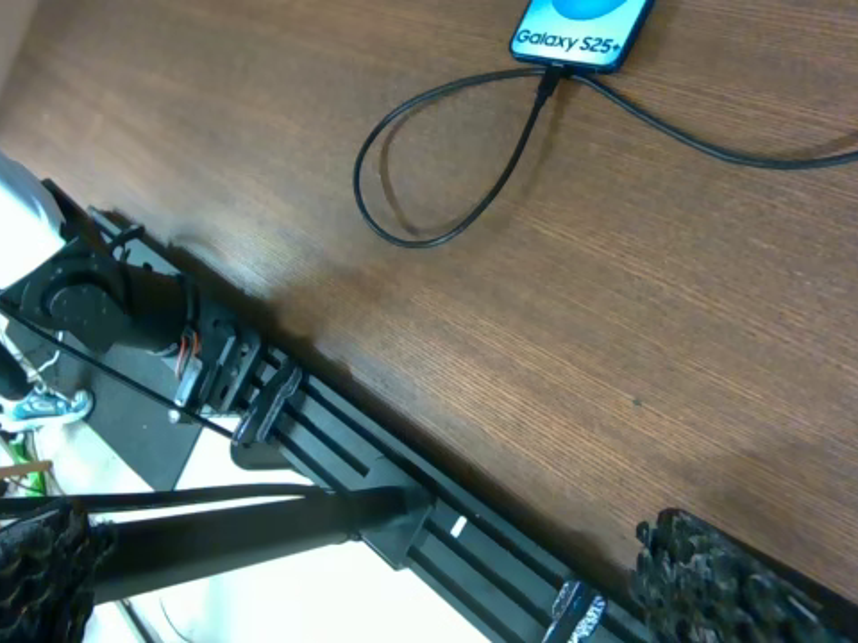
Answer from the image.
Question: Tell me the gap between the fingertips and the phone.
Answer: ~34.8 cm

